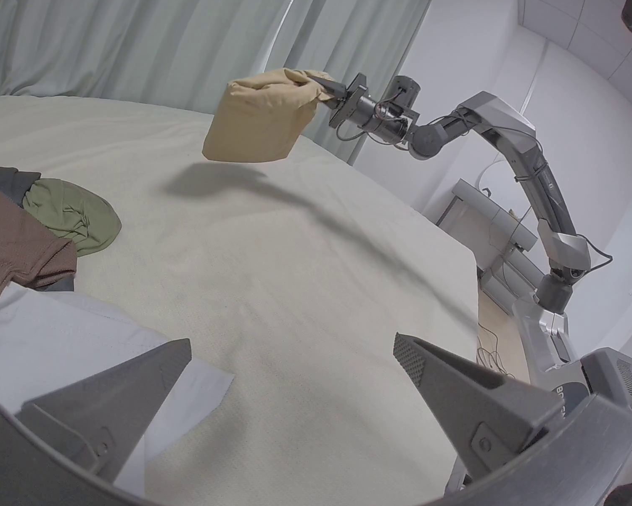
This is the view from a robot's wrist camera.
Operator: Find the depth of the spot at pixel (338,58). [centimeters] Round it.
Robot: Around 123cm.
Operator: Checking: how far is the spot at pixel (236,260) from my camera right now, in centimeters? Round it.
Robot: Around 28cm.
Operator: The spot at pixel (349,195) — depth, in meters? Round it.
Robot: Around 0.75m.
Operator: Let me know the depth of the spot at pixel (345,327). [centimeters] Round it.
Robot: Around 28cm.
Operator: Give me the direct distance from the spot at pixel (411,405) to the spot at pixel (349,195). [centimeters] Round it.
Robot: Around 65cm.
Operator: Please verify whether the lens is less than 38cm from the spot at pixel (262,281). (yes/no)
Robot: Yes.
